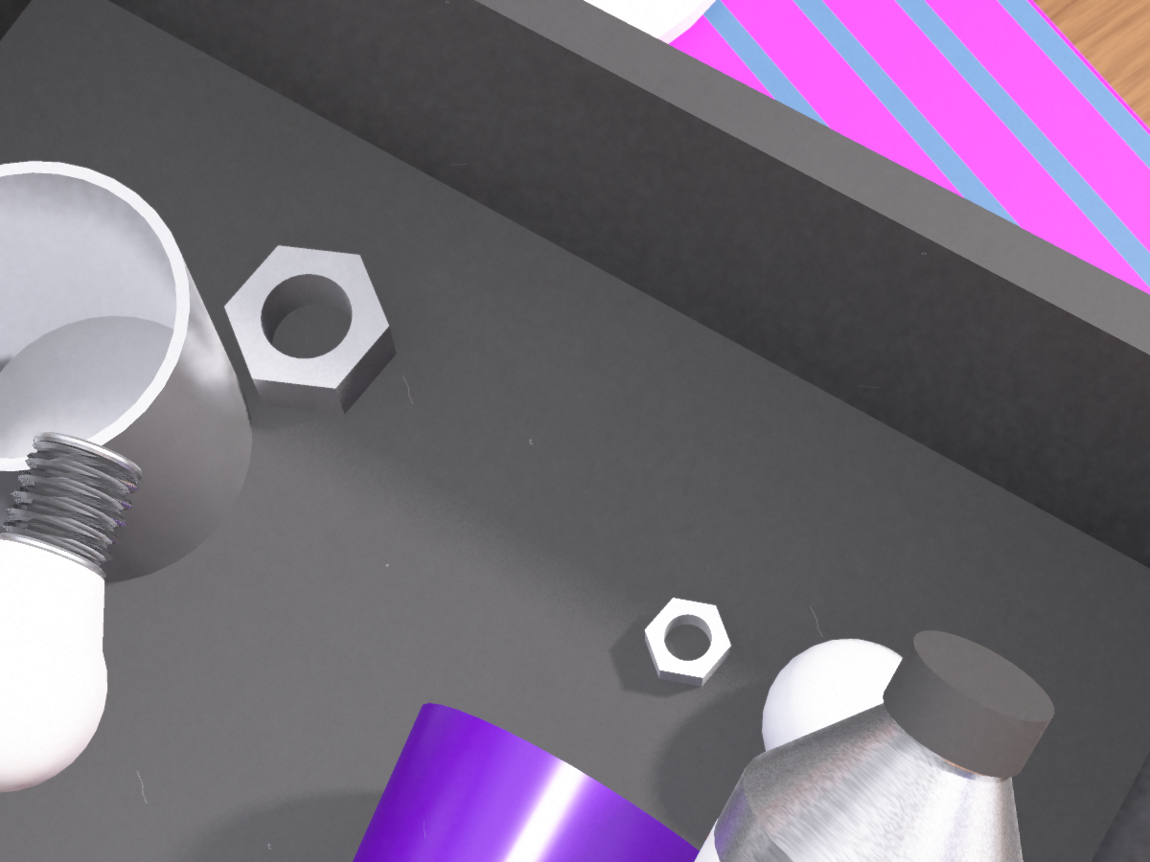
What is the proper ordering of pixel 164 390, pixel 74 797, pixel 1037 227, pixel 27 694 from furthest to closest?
pixel 1037 227 > pixel 74 797 > pixel 164 390 > pixel 27 694

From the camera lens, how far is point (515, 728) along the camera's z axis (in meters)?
0.594

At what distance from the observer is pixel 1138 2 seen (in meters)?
1.612

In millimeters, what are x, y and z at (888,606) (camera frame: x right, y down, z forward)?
(82, 46, 602)

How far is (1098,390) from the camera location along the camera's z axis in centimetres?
52.8

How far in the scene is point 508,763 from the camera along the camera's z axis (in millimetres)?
502

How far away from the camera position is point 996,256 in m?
0.508

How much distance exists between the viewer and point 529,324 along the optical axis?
631 mm

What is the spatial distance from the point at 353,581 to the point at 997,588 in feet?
0.553

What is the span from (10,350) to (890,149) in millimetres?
249

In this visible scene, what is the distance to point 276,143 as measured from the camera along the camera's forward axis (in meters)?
0.652

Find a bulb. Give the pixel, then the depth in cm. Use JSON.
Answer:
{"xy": [56, 603], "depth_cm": 48.8}

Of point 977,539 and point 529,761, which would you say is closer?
point 529,761

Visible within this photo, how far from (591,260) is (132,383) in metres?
0.129

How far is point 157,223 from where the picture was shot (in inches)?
21.34

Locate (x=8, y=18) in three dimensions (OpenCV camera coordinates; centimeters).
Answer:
(-16.2, -11.8, 66.2)

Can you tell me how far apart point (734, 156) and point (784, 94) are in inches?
5.30

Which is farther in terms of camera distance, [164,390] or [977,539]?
[977,539]
